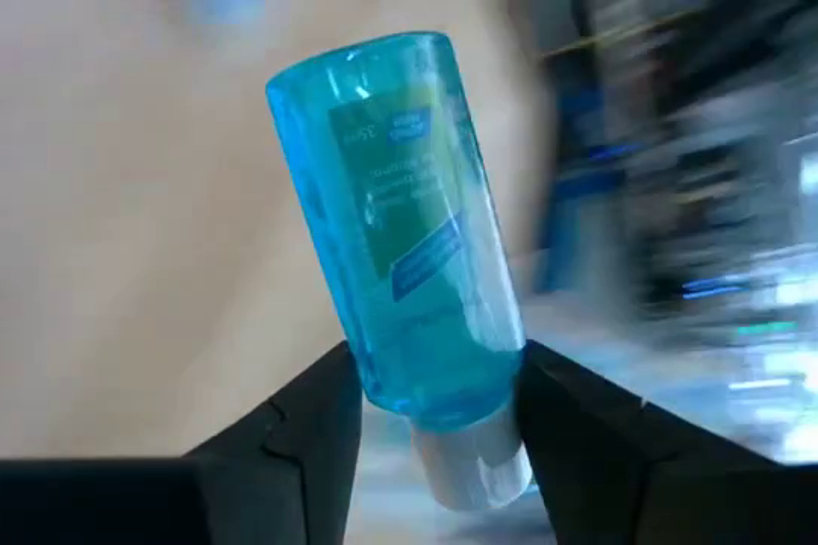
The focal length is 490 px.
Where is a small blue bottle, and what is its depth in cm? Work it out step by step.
Position in the image: (399, 227)
Endpoints: (352, 46), (475, 510)
Span in pixels = sqrt((475 - 352)^2 + (510 - 46)^2) = 480 px
True span ≈ 8.9 cm
Depth = focal length * true span / span in pixels = 490 * 8.9 / 480 = 9.1 cm
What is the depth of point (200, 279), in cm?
19.9
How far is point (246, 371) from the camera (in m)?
0.22
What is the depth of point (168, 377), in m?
0.18
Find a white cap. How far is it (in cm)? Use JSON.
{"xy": [474, 460], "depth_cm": 9.4}
